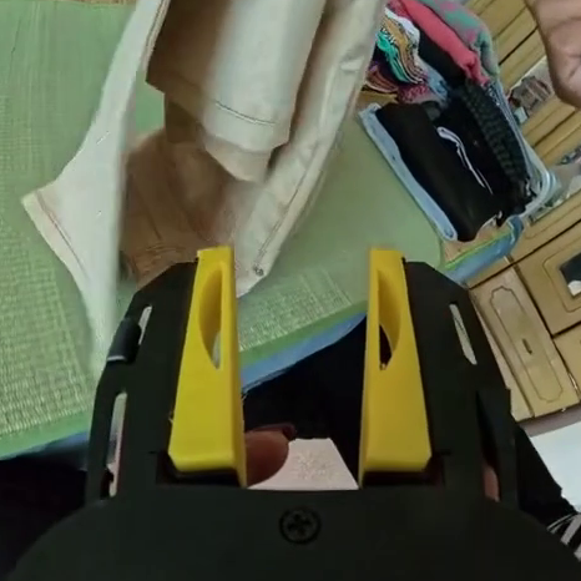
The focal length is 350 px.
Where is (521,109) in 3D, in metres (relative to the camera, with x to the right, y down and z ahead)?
(0.972, -0.747, 1.158)

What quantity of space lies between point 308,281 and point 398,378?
37.3 centimetres

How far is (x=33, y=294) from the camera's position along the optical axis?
0.838ft

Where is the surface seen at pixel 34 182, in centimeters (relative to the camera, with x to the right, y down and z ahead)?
(-27.1, -10.8, 30.3)

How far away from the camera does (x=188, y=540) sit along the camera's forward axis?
1.89 inches

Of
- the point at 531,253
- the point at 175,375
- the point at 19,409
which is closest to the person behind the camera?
the point at 175,375

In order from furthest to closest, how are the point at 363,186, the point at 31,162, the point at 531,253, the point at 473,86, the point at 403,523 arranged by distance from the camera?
the point at 531,253, the point at 473,86, the point at 363,186, the point at 31,162, the point at 403,523

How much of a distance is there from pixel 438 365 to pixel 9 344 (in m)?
0.296

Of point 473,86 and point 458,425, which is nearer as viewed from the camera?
point 458,425

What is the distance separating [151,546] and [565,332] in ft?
5.839

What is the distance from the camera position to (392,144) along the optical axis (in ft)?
2.609

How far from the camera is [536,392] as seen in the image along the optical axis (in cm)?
144.9

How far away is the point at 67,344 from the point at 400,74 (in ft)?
3.661

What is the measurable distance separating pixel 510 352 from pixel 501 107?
1162mm

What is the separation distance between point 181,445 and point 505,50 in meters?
1.776

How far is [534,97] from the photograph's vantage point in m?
1.101

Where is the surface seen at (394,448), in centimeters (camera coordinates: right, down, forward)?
(2.1, 3.2, 6.6)

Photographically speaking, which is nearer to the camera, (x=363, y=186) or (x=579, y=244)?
(x=363, y=186)

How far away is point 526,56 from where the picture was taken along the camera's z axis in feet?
3.480

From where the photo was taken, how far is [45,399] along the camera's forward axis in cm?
22.0

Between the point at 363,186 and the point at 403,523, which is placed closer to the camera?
the point at 403,523

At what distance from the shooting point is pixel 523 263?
139.1 centimetres

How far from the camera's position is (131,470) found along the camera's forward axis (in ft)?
0.203
